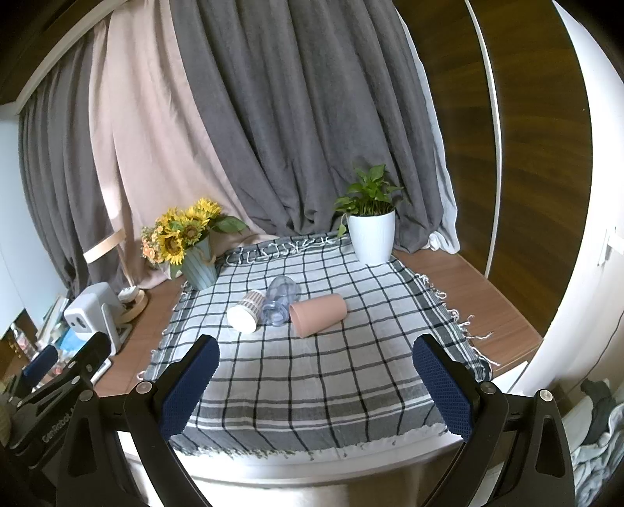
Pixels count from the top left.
> Which statement about distance from the camera is false: the sunflower vase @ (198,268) is nearer or the pink cup is nearer?
The sunflower vase is nearer.
> Counting objects from the left edge of the photo, would the sunflower vase be counted before the pink cup?
Yes.
> If a person looks straight into the lens, is the sunflower vase on their right side relative to the pink cup?
Yes.
> In the OpenGL convention, where the camera looks down the negative z axis, which object has the more negative z value, the pink cup or the sunflower vase?
The sunflower vase.
> If you crop this photo from the bottom edge upward, is the white potted plant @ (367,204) the last of the two to be cut away, compared with the pink cup?
Yes.
